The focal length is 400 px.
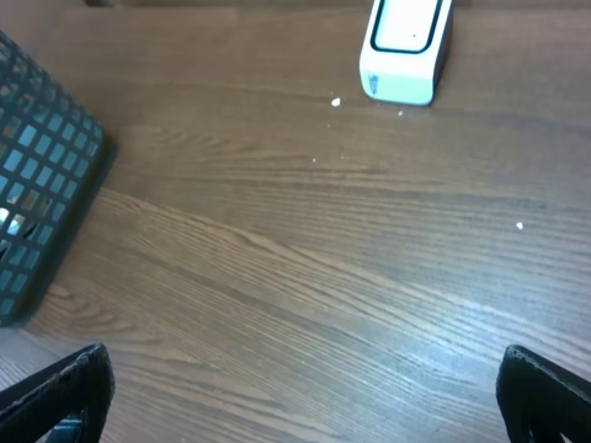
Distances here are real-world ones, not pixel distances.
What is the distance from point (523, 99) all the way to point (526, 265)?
0.195 meters

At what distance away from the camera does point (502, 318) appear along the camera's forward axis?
0.372 m

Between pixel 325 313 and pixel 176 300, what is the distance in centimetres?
20.0

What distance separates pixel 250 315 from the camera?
468 millimetres

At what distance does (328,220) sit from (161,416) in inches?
11.74

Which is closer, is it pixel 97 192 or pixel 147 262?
pixel 147 262

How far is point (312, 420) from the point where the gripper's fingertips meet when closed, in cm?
34.9

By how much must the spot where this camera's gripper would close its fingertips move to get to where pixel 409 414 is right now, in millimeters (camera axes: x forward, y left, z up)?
(276, -105, -146)

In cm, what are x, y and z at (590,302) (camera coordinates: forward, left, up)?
(35.1, -26.5, -7.3)

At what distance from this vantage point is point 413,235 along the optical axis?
0.432 m

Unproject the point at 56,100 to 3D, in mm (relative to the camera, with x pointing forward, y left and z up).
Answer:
(538, 322, 163)

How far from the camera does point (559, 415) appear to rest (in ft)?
0.237

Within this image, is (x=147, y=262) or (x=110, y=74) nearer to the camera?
(x=147, y=262)

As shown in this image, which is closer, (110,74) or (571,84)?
(571,84)

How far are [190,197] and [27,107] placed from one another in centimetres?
22.6

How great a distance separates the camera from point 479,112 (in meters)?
0.456

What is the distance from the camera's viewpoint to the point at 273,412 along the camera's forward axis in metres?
0.418

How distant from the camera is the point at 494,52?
0.478 m

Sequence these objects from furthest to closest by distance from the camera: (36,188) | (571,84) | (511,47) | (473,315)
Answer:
(36,188)
(511,47)
(571,84)
(473,315)

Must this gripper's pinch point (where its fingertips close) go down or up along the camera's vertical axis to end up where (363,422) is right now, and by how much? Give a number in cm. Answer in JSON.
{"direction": "down", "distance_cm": 16.0}

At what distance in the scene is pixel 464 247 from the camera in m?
0.408

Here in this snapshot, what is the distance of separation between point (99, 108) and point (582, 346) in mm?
787

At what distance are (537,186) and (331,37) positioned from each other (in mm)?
355

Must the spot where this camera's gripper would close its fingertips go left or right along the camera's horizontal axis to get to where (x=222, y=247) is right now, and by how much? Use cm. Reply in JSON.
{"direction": "left", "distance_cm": 9.6}

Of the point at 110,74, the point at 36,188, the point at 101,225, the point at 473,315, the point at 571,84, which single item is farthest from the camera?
the point at 110,74

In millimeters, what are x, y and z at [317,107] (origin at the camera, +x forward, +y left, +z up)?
(546, -30, 156)

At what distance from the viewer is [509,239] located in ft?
1.296
